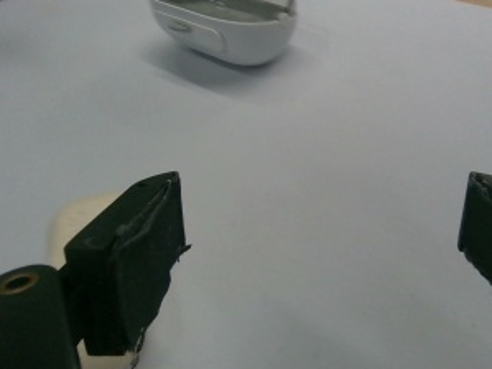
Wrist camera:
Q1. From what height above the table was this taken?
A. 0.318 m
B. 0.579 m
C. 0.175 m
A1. C

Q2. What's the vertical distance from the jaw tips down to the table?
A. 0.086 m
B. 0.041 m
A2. A

